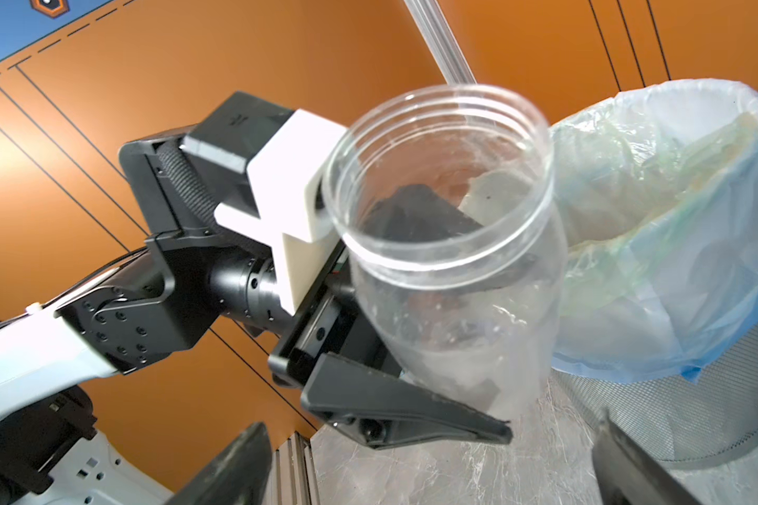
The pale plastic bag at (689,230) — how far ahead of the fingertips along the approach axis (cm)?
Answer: about 12.3 centimeters
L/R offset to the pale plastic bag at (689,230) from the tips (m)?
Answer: right 0.147 meters
